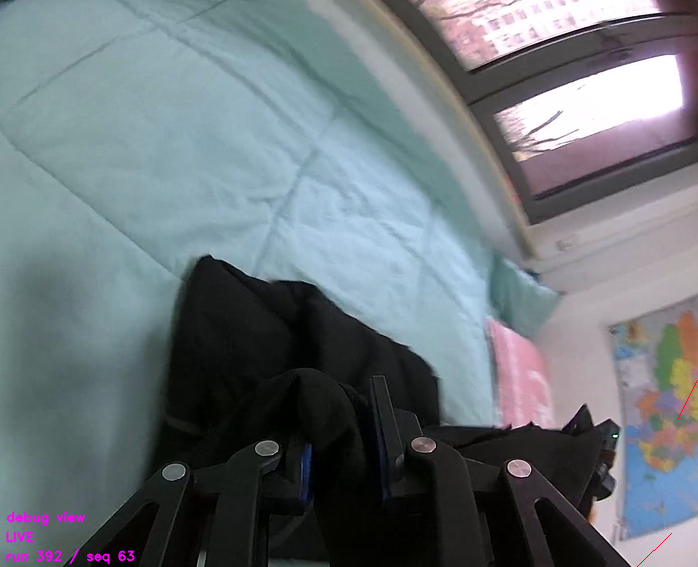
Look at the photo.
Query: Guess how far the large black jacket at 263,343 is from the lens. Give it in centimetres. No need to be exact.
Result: 31 cm.
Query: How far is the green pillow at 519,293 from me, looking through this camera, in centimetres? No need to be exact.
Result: 102 cm.
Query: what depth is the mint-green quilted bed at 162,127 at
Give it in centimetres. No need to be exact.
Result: 29 cm.
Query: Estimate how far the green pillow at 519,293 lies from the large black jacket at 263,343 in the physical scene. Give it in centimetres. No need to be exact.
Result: 101 cm.
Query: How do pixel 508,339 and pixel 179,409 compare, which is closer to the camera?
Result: Pixel 179,409.
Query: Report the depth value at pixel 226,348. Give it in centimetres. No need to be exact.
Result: 28 cm.
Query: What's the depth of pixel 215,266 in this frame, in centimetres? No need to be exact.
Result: 30 cm.
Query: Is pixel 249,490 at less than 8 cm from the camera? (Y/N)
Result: Y.
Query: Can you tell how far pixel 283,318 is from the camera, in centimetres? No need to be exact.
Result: 33 cm.
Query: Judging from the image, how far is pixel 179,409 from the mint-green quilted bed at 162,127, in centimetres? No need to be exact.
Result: 32 cm.
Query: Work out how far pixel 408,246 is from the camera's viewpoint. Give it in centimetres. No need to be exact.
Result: 69 cm.
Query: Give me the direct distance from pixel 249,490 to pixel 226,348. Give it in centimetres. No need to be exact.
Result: 24 cm.
